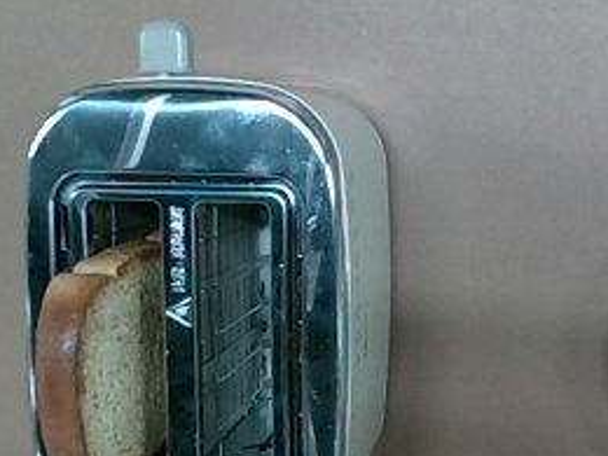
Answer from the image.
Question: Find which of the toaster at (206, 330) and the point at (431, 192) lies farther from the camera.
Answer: the point at (431, 192)

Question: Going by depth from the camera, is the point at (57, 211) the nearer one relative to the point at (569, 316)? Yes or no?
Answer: yes

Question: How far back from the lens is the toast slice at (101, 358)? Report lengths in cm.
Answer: about 42 cm

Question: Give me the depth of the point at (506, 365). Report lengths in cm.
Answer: about 59 cm

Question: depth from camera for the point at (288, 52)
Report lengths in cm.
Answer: about 60 cm

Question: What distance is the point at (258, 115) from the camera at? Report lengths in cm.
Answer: about 42 cm

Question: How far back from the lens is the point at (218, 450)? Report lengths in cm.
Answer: about 46 cm

